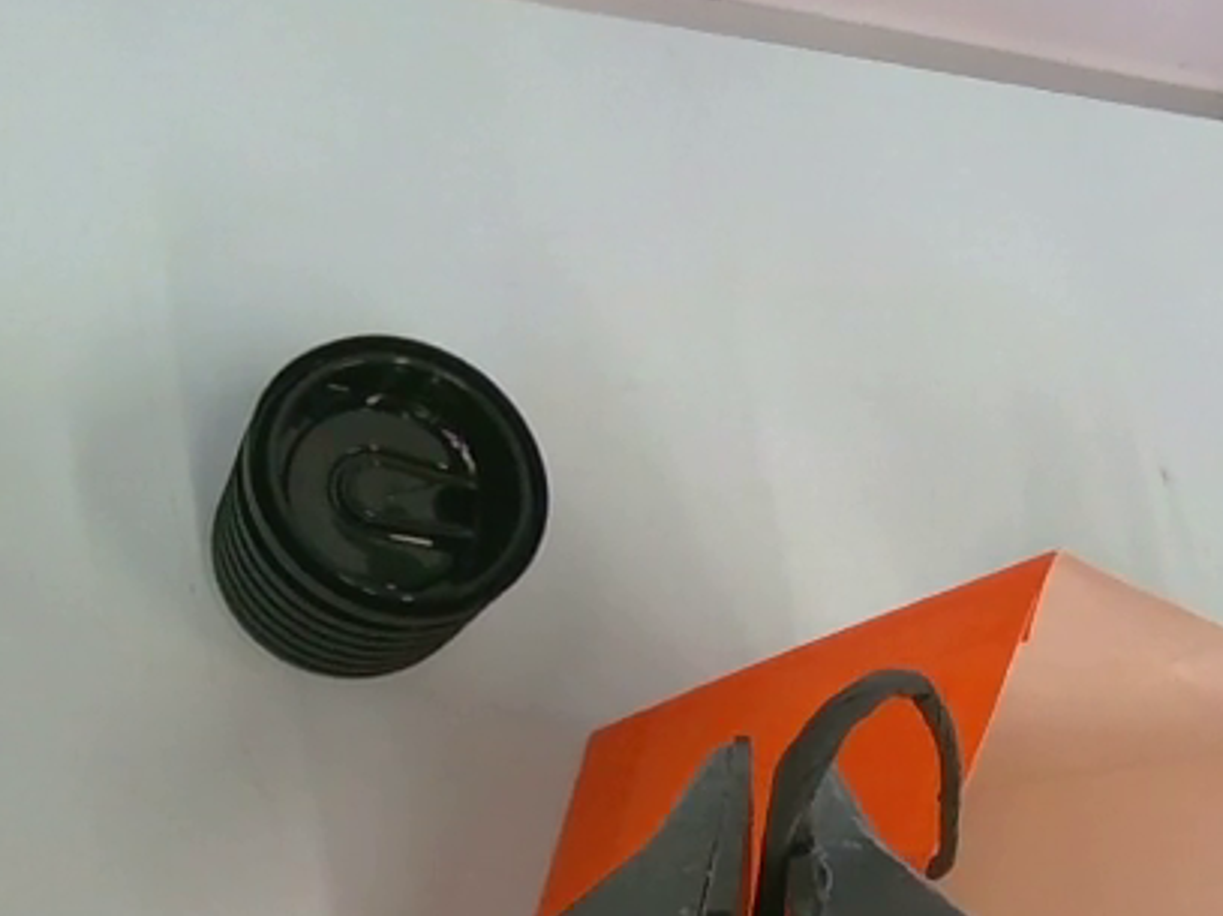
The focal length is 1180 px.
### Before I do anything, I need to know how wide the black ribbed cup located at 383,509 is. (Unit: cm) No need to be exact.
approx. 11 cm

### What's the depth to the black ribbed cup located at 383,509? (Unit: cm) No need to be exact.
approx. 36 cm

